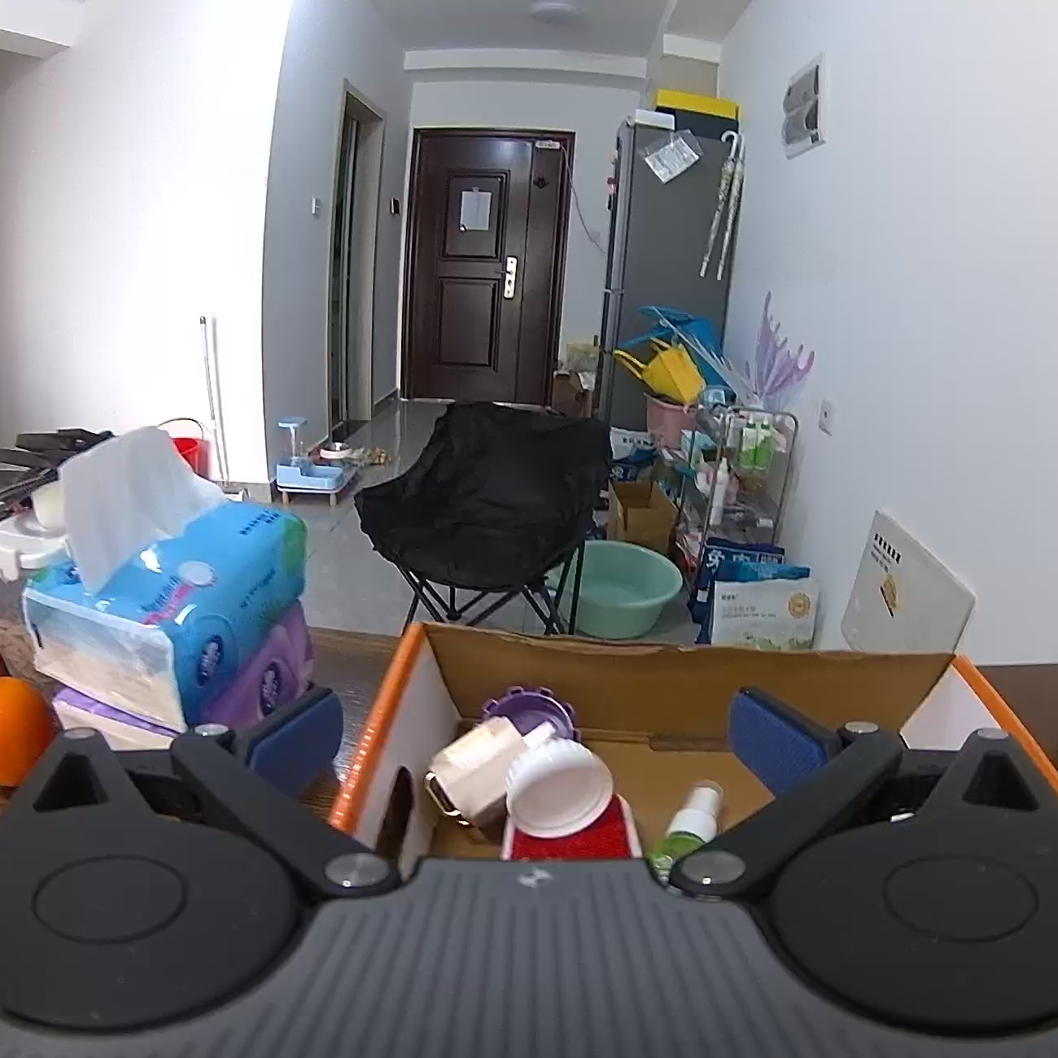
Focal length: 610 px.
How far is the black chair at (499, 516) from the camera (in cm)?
141.9
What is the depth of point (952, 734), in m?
0.286
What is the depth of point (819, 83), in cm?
137.5
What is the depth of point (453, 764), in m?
0.253
